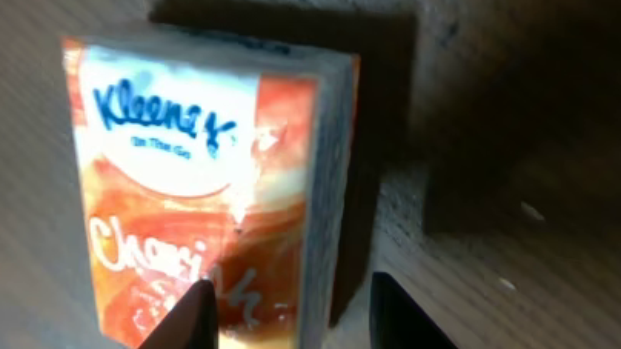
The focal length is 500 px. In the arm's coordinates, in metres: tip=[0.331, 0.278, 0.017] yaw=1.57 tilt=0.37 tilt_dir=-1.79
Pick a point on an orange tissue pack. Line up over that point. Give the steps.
Orange tissue pack: pixel (214, 111)
Spot straight below the gripper: (281, 321)
Gap right in the image ≈ -0.011 m
Gap up in the image ≈ 0.041 m
Image right, in the arm's axes = (cos(yaw), sin(yaw)) = (cos(1.57), sin(1.57)) = (0.001, 1.000)
Image up, in the arm's axes = (-sin(yaw), cos(yaw)) = (-1.000, 0.001)
Move = gap right * image right + gap up * image up = -0.011 * (0.001, 1.000) + 0.041 * (-1.000, 0.001) = (-0.041, -0.011) m
Target = tip + move = (0.331, 0.278) + (-0.041, -0.011) = (0.290, 0.267) m
Length of the move = sqrt((-0.041)^2 + (-0.011)^2) = 0.042 m
Already lined up (within 0.02 m)? 0.042 >= 0.02, so no
